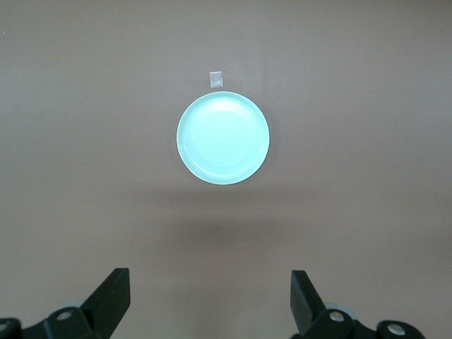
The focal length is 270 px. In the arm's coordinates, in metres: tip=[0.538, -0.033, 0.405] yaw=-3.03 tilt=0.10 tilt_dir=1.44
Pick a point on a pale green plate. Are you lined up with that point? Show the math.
Pale green plate: pixel (222, 138)
Where the gripper would land: (227, 166)
Gap right in the image ≈ -0.010 m
Gap up in the image ≈ 0.057 m
Image right, in the arm's axes = (cos(yaw), sin(yaw)) = (cos(-3.03), sin(-3.03)) = (-0.994, -0.111)
Image up, in the arm's axes = (-sin(yaw), cos(yaw)) = (0.111, -0.994)
Move = gap right × image right + gap up × image up = -0.010 × (-0.994, -0.111) + 0.057 × (0.111, -0.994) = (0.016, -0.056) m
Goal = tip + move = (0.538, -0.033) + (0.016, -0.056) = (0.554, -0.089) m
Length of the move = √(0.016² + (-0.056)²) = 0.058 m
Lined up (within 0.02 m)? 0.058 ≥ 0.02, so no
